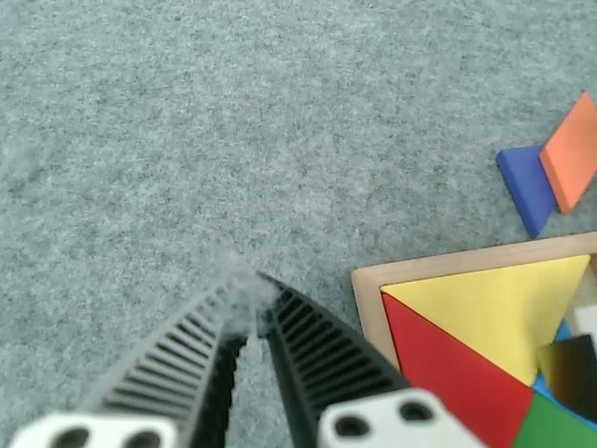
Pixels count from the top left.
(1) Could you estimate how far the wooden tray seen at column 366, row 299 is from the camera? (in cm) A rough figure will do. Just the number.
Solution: 17
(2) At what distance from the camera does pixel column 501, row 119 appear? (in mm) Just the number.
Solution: 230
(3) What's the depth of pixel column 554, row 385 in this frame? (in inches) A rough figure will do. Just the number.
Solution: 6
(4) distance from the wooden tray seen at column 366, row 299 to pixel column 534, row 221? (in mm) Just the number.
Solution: 89
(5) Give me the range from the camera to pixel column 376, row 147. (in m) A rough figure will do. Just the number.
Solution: 0.21
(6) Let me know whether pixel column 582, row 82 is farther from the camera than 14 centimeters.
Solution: Yes
